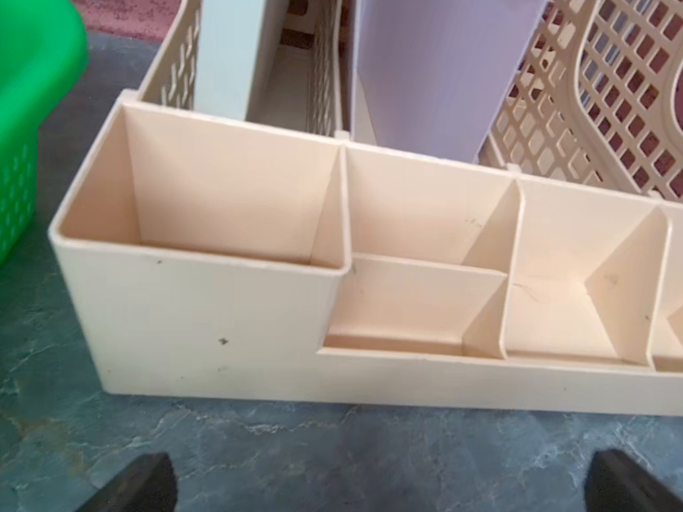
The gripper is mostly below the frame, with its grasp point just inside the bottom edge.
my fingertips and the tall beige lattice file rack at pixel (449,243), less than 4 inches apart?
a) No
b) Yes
a)
